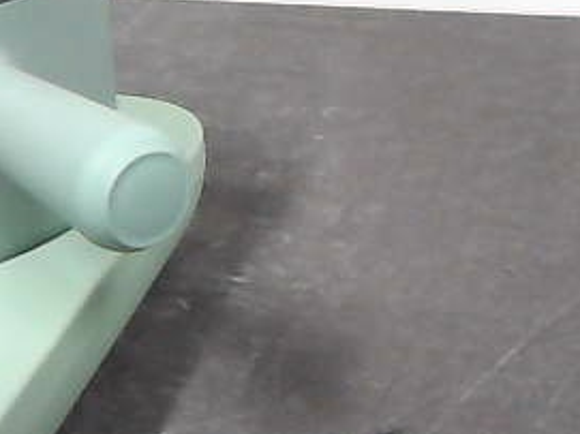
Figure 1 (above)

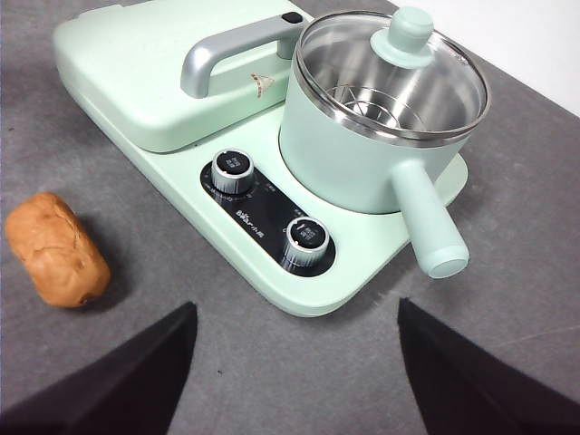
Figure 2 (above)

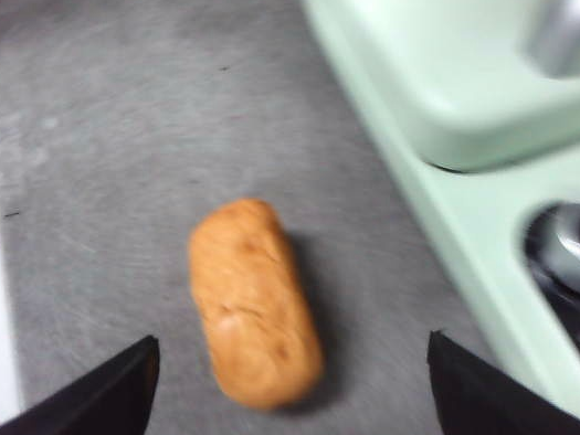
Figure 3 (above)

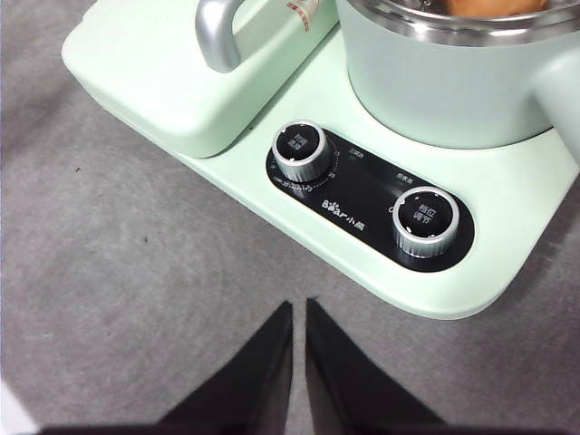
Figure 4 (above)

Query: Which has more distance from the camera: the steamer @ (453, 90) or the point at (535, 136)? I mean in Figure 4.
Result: The point at (535, 136).
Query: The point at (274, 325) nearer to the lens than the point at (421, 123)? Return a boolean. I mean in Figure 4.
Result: True
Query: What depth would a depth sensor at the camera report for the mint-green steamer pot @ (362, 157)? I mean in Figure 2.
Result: 11.8 inches.
